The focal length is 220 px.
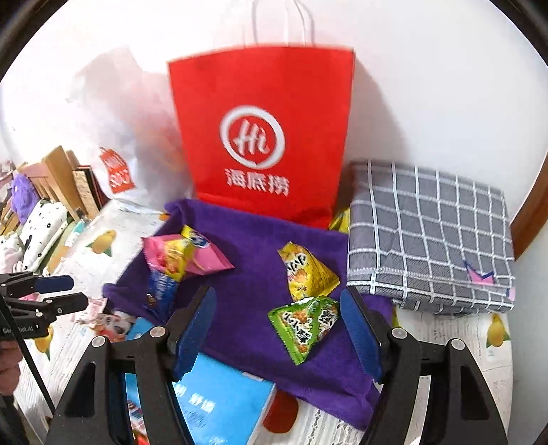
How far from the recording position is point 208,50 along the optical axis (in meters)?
0.263

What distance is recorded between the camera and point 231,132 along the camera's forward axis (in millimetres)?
254

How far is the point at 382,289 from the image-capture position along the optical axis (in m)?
0.213

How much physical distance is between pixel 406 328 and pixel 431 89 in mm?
342

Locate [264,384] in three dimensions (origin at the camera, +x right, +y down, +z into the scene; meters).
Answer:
(-0.008, 0.132, 0.143)

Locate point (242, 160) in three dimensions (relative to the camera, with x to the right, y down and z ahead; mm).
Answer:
(-41, -82, 279)

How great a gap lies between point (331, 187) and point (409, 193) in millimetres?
144

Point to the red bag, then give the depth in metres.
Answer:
[262,132], 0.242 metres

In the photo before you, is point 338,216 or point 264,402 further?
point 338,216

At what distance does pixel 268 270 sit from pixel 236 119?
7.84 inches

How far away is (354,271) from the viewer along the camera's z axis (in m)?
0.238

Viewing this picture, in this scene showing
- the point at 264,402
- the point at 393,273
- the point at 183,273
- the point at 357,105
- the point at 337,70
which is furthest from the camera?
the point at 357,105

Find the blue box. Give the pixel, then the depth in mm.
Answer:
(217, 410), 122 mm

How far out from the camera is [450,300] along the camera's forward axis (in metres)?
0.196

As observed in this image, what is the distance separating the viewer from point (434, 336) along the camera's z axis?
0.202 m

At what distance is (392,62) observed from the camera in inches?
8.42

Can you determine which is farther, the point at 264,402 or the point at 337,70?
the point at 337,70

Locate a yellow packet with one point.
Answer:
[340,220]

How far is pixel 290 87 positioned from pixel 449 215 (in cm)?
30.8

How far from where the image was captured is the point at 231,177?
307 millimetres
